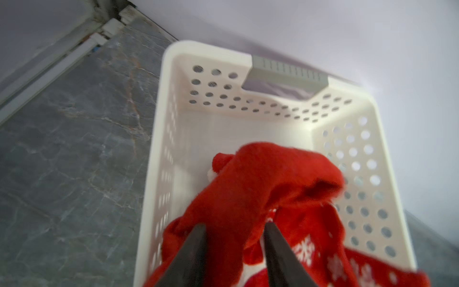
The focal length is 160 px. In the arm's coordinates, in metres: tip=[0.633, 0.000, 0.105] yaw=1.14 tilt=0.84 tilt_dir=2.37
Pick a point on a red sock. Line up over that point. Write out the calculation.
Red sock: pixel (260, 179)
Where the gripper would land: (204, 216)
Error right in the image: about 0.006 m
Error up in the image: about 0.027 m
Image right, in the arm's axes = (cos(yaw), sin(yaw)) = (cos(1.14), sin(1.14)) = (0.418, 0.909)
Image up, in the arm's axes = (-sin(yaw), cos(yaw)) = (-0.909, 0.418)
Move = error right * image right + error up * image up = 0.006 * (0.418, 0.909) + 0.027 * (-0.909, 0.418) = (-0.022, 0.017) m
New position = tip + move = (0.633, 0.000) + (-0.022, 0.017) = (0.611, 0.017) m
Distance to move = sqrt((-0.022)^2 + 0.017^2) = 0.028 m
Already lined up (within 0.02 m)? 0.028 >= 0.02, so no
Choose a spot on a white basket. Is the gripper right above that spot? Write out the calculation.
White basket: pixel (158, 139)
Where the gripper would land: (204, 216)
Error right in the image: about -0.046 m
Error up in the image: about 0.049 m
Image right, in the arm's axes = (cos(yaw), sin(yaw)) = (cos(1.14), sin(1.14)) = (0.418, 0.909)
Image up, in the arm's axes = (-sin(yaw), cos(yaw)) = (-0.909, 0.418)
Move = error right * image right + error up * image up = -0.046 * (0.418, 0.909) + 0.049 * (-0.909, 0.418) = (-0.064, -0.021) m
New position = tip + move = (0.633, 0.000) + (-0.064, -0.021) = (0.569, -0.021) m
Distance to move = sqrt((-0.064)^2 + (-0.021)^2) = 0.067 m
Lined up (within 0.02 m)? 0.067 >= 0.02, so no
